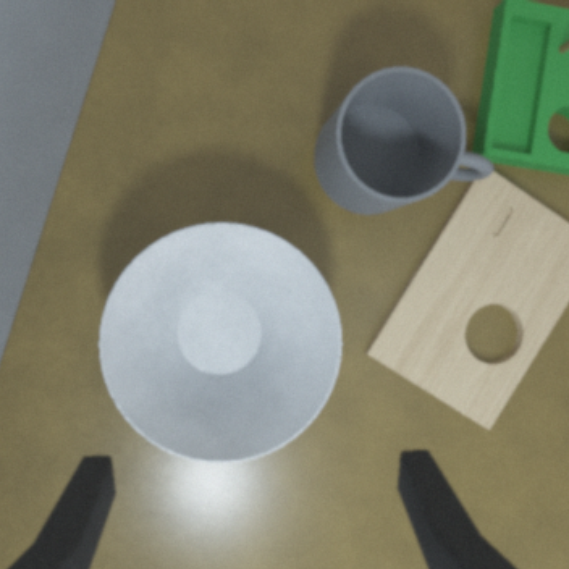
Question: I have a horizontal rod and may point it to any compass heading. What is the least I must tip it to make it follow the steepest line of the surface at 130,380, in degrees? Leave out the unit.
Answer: 61

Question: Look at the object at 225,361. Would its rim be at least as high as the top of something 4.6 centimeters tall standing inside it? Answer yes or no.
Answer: yes

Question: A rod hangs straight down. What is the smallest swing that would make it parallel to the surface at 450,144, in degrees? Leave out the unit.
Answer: 0

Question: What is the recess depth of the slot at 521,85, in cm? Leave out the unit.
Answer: 0.9

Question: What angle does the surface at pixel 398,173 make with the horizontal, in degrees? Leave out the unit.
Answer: 0

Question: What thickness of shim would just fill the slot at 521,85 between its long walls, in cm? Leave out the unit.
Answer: 3.4

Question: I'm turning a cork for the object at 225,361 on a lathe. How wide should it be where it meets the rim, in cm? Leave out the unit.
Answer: 15.9

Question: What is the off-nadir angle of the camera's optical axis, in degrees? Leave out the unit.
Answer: 8

